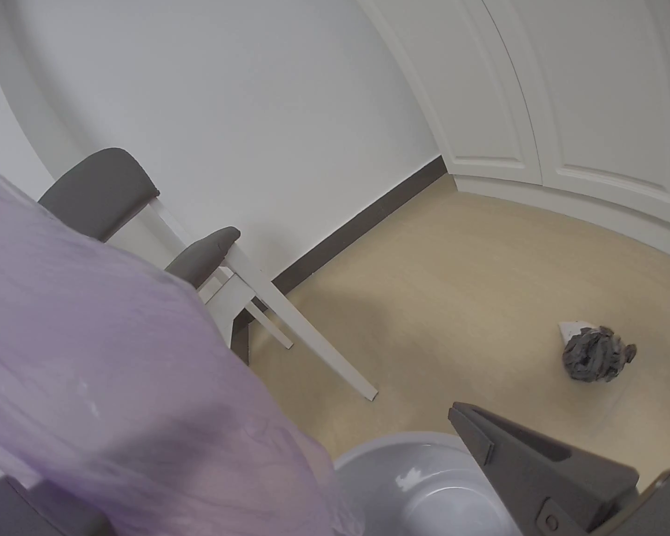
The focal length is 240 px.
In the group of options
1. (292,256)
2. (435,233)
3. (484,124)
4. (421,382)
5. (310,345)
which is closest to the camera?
(310,345)

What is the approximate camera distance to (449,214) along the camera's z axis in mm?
831

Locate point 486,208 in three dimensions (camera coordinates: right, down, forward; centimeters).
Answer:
(51.8, -21.2, 73.5)

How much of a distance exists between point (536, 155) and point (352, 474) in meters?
0.775

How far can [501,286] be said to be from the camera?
1.618ft

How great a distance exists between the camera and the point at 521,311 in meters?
0.421

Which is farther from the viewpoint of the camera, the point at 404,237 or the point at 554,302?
the point at 404,237

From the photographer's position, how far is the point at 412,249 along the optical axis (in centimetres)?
79.8

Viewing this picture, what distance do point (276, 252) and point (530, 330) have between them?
89.2 centimetres

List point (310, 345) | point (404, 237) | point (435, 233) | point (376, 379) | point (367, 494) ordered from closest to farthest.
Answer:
point (367, 494) → point (310, 345) → point (376, 379) → point (435, 233) → point (404, 237)

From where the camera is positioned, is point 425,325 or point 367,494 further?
point 425,325

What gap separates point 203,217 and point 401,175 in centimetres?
85.2

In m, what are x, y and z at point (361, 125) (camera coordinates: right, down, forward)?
(0.106, -0.582, 0.908)

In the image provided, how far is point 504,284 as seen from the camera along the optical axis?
49.2 centimetres

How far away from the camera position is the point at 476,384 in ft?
1.224

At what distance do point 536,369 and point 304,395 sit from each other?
0.527 metres

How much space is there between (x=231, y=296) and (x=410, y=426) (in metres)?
0.386

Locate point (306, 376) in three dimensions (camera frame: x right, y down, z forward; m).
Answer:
(-0.079, 0.299, 0.624)

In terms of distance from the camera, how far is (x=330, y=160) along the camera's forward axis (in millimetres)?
926

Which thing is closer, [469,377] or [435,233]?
[469,377]

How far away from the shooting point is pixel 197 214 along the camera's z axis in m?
0.837

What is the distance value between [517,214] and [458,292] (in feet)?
1.149

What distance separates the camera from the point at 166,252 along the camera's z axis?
0.829m
